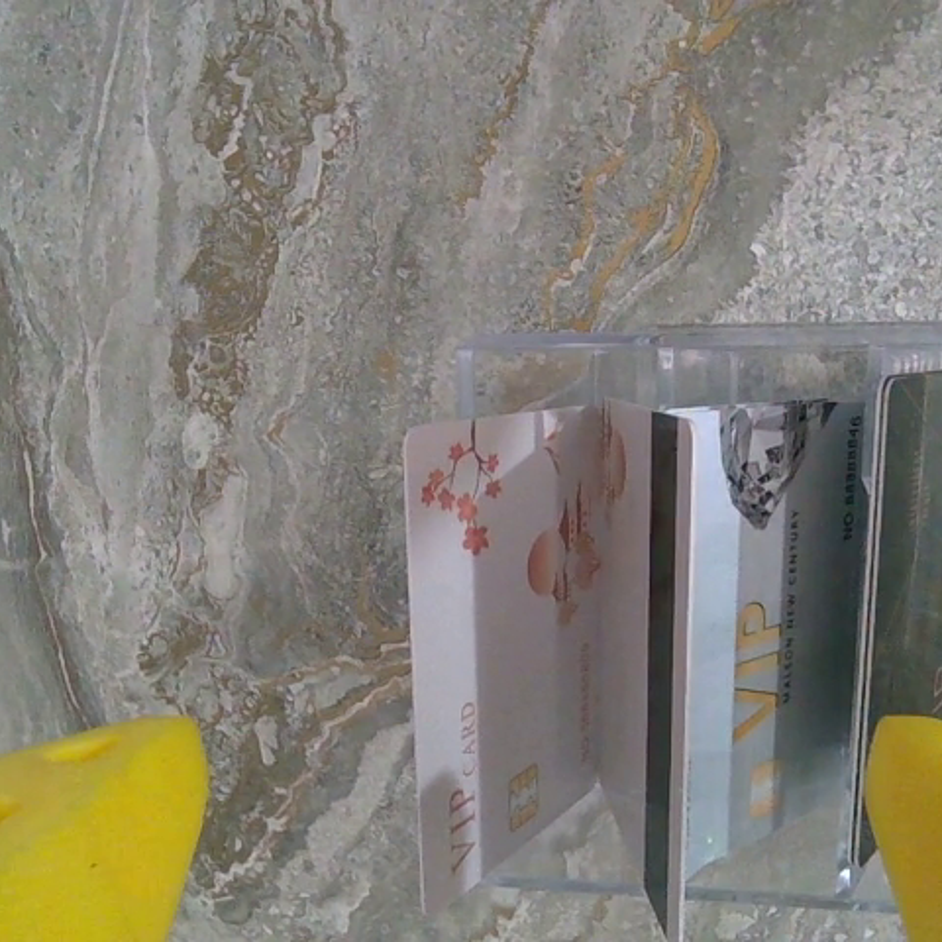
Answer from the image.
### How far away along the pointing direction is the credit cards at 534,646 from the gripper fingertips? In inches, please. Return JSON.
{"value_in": 2.0}

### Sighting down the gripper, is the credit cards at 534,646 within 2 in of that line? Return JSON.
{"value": true}

